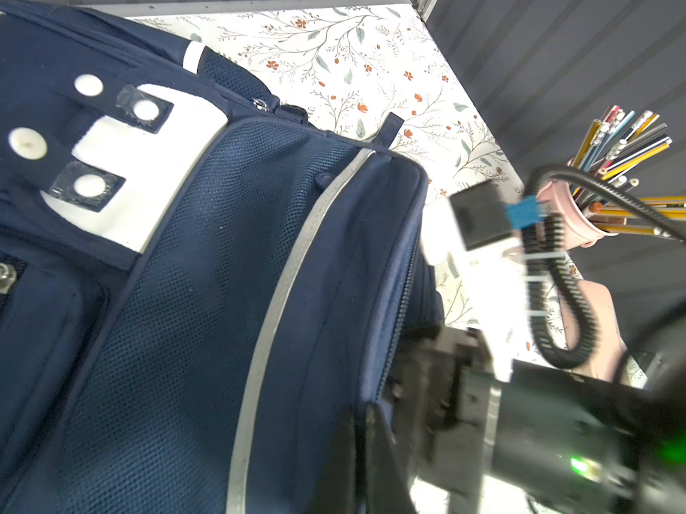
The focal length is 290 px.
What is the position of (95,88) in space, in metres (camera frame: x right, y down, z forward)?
(-0.172, -0.110, 0.212)

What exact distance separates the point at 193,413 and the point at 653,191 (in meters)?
0.573

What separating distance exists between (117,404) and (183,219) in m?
0.090

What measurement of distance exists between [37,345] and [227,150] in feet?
0.448

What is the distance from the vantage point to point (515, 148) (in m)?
0.515

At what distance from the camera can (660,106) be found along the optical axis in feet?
1.126

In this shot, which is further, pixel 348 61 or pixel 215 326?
pixel 348 61

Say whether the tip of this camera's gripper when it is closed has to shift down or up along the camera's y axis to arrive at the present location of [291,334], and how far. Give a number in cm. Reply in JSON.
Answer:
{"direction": "up", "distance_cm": 1.9}

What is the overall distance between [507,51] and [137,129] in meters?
0.547

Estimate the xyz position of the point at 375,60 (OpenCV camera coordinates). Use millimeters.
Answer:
(51, -282, 442)

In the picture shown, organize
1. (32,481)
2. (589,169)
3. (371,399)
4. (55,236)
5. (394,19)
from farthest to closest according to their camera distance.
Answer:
(394,19), (589,169), (55,236), (32,481), (371,399)

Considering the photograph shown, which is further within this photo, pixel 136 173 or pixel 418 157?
pixel 418 157

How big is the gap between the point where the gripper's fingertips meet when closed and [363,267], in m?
0.053

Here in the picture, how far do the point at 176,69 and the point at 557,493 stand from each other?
0.341 metres

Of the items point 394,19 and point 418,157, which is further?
point 394,19

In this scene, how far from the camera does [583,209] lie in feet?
0.998

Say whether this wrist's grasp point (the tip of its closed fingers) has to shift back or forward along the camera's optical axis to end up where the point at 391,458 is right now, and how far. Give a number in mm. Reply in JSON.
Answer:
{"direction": "back", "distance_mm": 24}

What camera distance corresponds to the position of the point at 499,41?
1.556 feet

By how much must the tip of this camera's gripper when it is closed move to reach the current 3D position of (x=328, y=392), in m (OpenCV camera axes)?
(-0.010, -0.004, 0.013)

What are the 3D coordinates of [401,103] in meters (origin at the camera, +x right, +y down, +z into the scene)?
(0.089, -0.216, 0.431)

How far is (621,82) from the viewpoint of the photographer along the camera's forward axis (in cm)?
36.6

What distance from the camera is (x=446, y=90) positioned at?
0.471m

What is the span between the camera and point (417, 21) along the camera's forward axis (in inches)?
19.77

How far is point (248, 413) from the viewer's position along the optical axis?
12.7cm

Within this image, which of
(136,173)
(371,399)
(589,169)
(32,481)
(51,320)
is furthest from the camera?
(589,169)

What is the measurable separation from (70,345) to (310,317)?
127 mm

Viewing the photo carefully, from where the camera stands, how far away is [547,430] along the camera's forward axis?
12.4cm
